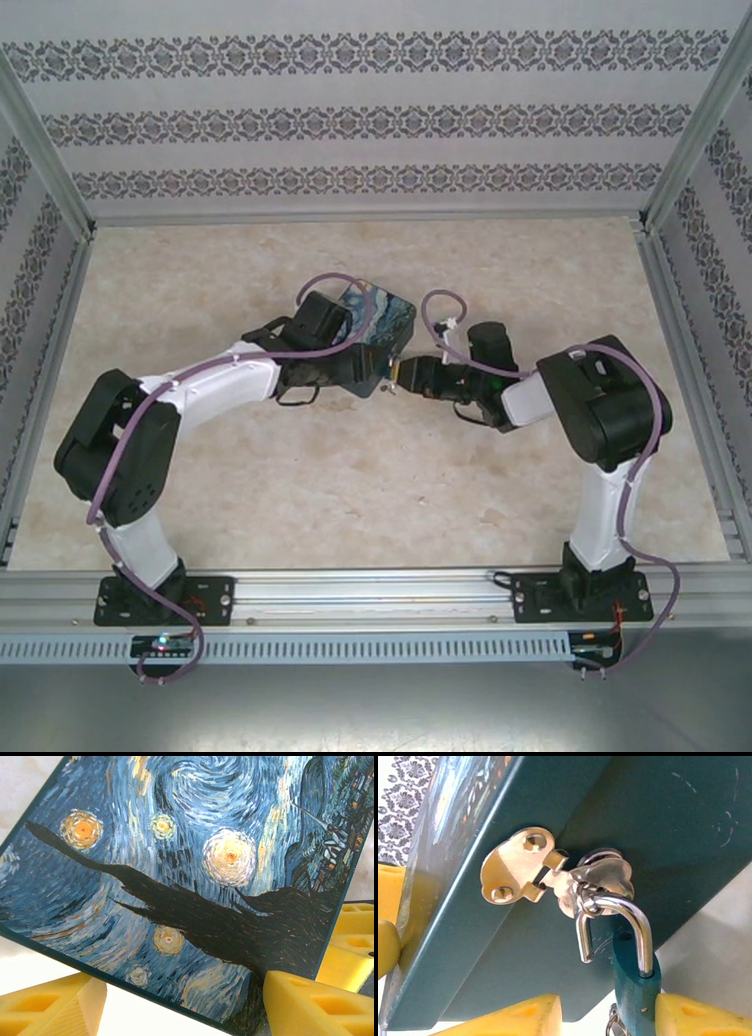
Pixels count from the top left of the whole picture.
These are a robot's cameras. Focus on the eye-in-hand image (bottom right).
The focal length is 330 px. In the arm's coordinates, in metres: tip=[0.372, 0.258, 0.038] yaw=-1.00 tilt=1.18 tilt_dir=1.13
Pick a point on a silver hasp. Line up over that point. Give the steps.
Silver hasp: at (515, 875)
Where the gripper would land: (627, 1012)
Offset right in the picture: about 0.012 m, after correcting for the viewing angle (in raw pixels, the point is left of the landing spot)
Offset up in the picture: about 0.027 m
Picture right, in the arm's axes = (cos(yaw), sin(yaw)) = (cos(-1.00), sin(-1.00)) = (0.540, -0.841)
Picture up, in the arm's axes = (-sin(yaw), cos(yaw)) = (0.841, 0.540)
Move = offset right * picture right + offset up * picture up = 0.012 * (0.540, -0.841) + 0.027 * (0.841, 0.540) = (0.029, 0.004) m
Goal = tip + move = (0.372, 0.258) + (0.029, 0.004) = (0.401, 0.262) m
Length of the move = sqrt(0.029^2 + 0.004^2) = 0.029 m
Lined up to begin with (within 0.02 m)? 0.029 >= 0.02, so no
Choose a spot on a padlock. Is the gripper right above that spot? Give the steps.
Padlock: at (634, 995)
Where the gripper would land: (627, 1012)
Offset right in the picture: about 0.008 m
Offset up in the picture: about 0.003 m
Picture right, in the arm's axes = (cos(yaw), sin(yaw)) = (cos(-1.00), sin(-1.00)) = (0.540, -0.841)
Picture up, in the arm's axes = (-sin(yaw), cos(yaw)) = (0.841, 0.540)
Move = offset right * picture right + offset up * picture up = 0.008 * (0.540, -0.841) + 0.003 * (0.841, 0.540) = (0.007, -0.005) m
Goal = tip + move = (0.372, 0.258) + (0.007, -0.005) = (0.379, 0.253) m
Length of the move = sqrt(0.007^2 + (-0.005)^2) = 0.009 m
Lined up (within 0.02 m)? 0.009 < 0.02, so yes
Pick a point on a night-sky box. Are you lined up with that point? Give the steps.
Night-sky box: at (675, 789)
Where the gripper would land: (627, 1012)
Offset right in the picture: about 0.042 m
Offset up in the picture: about 0.045 m
Picture right, in the arm's axes = (cos(yaw), sin(yaw)) = (cos(-1.00), sin(-1.00)) = (0.540, -0.841)
Picture up, in the arm's axes = (-sin(yaw), cos(yaw)) = (0.841, 0.540)
Move = offset right * picture right + offset up * picture up = 0.042 * (0.540, -0.841) + 0.045 * (0.841, 0.540) = (0.061, -0.011) m
Goal = tip + move = (0.372, 0.258) + (0.061, -0.011) = (0.433, 0.247) m
Length of the move = sqrt(0.061^2 + (-0.011)^2) = 0.062 m
Lined up (within 0.02 m)? 0.062 >= 0.02, so no
